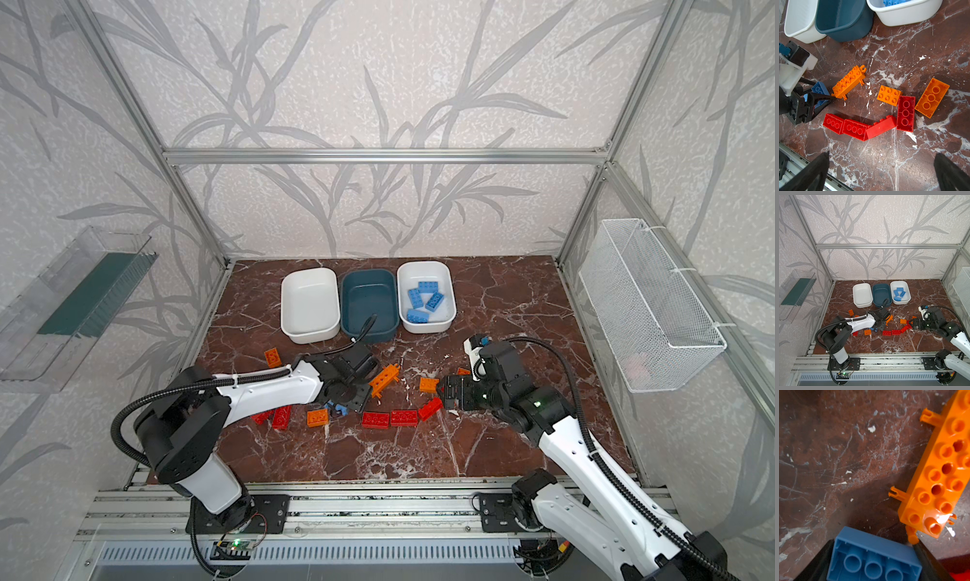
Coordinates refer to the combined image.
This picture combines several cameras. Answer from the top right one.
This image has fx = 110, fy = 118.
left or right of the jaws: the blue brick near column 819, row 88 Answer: left
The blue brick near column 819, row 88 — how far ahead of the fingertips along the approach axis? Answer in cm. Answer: 22.2 cm
